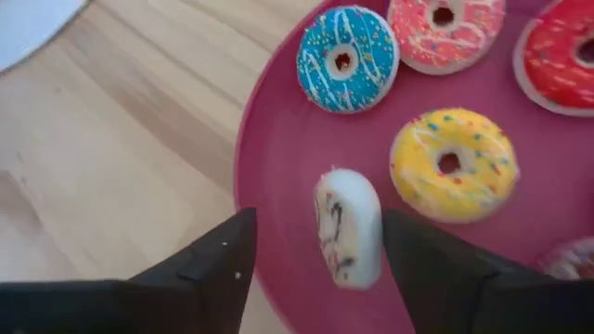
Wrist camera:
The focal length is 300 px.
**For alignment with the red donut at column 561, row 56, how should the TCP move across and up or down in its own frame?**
right 9.1 centimeters, then up 5.6 centimeters

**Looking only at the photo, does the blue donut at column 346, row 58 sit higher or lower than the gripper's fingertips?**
higher

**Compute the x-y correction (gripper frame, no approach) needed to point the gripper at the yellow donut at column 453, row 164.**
right 5.6 centimeters, then up 1.3 centimeters

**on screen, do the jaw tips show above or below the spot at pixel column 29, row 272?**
above

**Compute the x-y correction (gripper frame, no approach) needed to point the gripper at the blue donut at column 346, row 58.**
right 1.4 centimeters, then up 5.5 centimeters

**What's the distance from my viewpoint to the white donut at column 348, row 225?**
about 11.5 centimeters

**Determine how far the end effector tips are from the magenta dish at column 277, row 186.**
about 5.8 centimeters

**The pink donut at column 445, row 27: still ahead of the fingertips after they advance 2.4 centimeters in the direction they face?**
yes

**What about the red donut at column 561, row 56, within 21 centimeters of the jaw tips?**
yes

